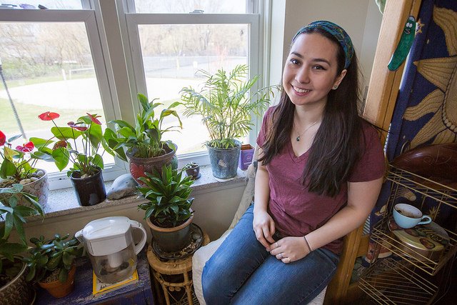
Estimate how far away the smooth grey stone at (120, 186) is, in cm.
127.5
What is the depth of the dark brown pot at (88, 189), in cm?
118.1
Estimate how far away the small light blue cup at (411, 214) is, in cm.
90.9
